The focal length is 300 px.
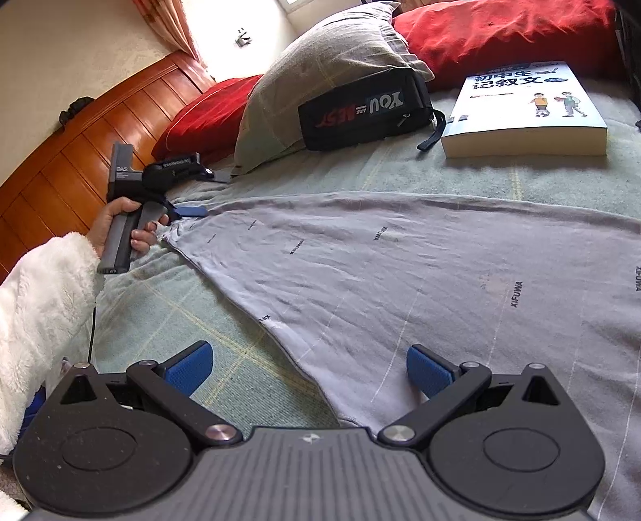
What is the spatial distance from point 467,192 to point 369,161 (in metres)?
0.15

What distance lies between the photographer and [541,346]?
11.8 cm

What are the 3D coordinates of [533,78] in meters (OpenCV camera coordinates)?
(0.298, -0.259, 0.286)

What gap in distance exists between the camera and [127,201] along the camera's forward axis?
1.092ft

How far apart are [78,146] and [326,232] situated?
1294 mm

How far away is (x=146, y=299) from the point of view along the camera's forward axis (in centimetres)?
39.1

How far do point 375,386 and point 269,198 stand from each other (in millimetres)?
323

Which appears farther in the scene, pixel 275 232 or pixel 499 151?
pixel 275 232

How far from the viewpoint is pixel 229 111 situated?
0.79 m

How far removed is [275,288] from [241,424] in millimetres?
120

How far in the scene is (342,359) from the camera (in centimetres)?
17.1

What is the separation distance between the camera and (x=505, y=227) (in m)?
0.18

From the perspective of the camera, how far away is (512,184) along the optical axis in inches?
8.40

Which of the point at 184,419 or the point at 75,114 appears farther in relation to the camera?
the point at 75,114

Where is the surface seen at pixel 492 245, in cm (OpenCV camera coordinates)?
(11.6, -1.1, 18.0)

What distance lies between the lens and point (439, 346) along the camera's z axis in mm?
150

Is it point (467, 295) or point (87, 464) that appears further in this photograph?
point (467, 295)

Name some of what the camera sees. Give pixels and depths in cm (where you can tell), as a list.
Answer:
- pale lilac-grey printed cotton shirt (402, 273): 20.2 cm
- green checked bedspread (167, 304): 34.7 cm
- white fleece sleeve (41, 301)
